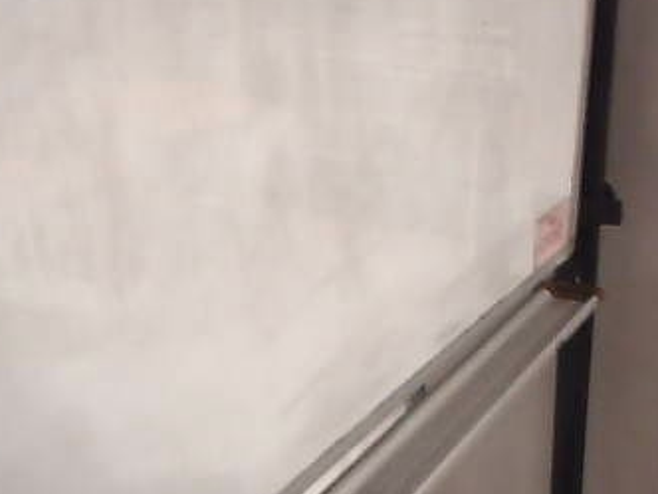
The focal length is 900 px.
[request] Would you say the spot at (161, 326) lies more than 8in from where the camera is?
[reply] yes
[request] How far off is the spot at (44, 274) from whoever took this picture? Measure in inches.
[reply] 16.2in
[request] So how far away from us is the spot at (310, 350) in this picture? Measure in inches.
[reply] 24.3in
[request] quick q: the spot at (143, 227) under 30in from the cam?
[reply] yes
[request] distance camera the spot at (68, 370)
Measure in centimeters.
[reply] 43.3cm
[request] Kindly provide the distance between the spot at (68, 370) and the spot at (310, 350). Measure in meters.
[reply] 0.218m
